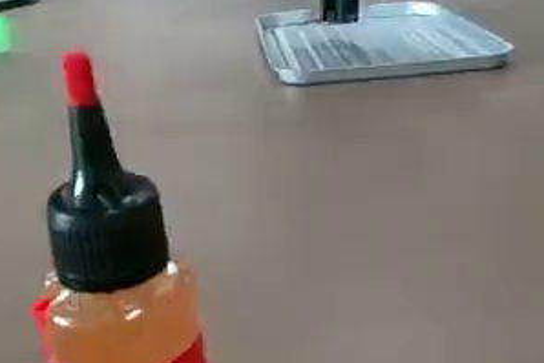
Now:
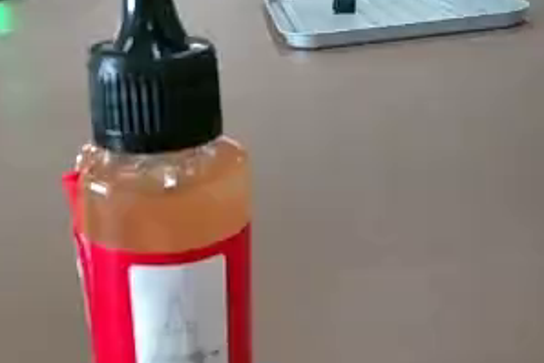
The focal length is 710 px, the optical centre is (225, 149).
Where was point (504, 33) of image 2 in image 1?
[488, 75]
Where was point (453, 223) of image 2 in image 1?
[424, 284]
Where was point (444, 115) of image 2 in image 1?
[424, 166]
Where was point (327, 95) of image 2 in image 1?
[314, 138]
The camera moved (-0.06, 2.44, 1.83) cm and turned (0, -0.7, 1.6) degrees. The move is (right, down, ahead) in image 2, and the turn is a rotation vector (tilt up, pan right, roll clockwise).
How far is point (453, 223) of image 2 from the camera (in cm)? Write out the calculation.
Match in image 1: (424, 284)
Lens distortion: small
Without the rotation = (424, 284) rotated by (0, 0.7, -1.6) degrees = (437, 279)
Shift in y = 279 - 223 = 56 px
Pixels from centre = 279 - 149 = 130 px
Depth = (focal length * move down - pixels from centre * move ahead) / shift = (710 * 2.44 - 130 * 1.83) / 56 = (1732.4 - 237.9) / 56 = 1494.5 / 56 = 26.7 cm
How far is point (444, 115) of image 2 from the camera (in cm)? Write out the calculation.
Match in image 1: (424, 166)
Lens distortion: small
Without the rotation = (424, 166) rotated by (0, 0.7, -1.6) degrees = (434, 160)
Shift in y = 160 - 115 = 45 px
Pixels from centre = 160 - 149 = 11 px
Depth = (focal length * move down - pixels from centre * move ahead) / shift = (710 * 2.44 - 11 * 1.83) / 45 = (1732.4 - 20.13) / 45 = 1712.27 / 45 = 38.1 cm
